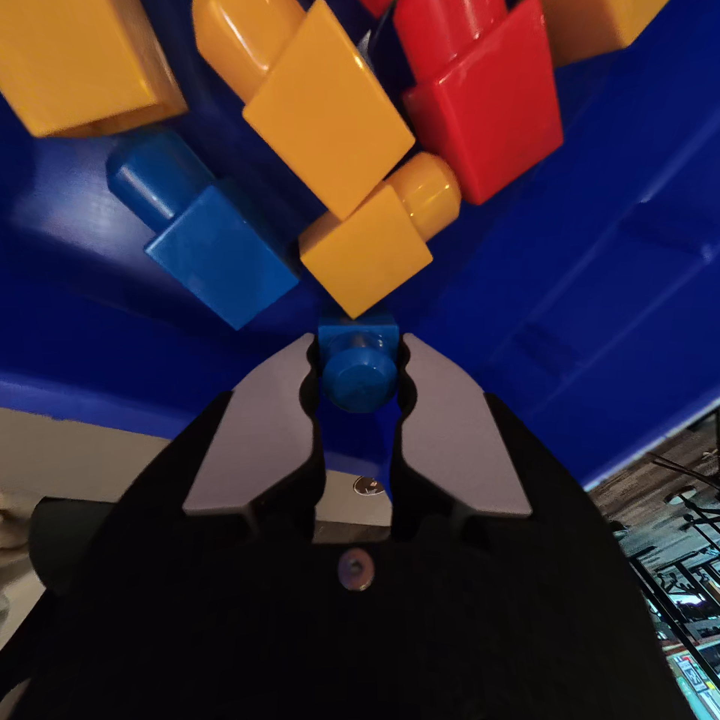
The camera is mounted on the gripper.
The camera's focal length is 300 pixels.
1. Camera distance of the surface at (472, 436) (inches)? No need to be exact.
3
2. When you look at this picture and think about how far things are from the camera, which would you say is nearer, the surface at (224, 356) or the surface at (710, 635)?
surface at (224, 356)
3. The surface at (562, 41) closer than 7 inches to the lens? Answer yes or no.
yes
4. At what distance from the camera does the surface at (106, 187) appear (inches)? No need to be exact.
4
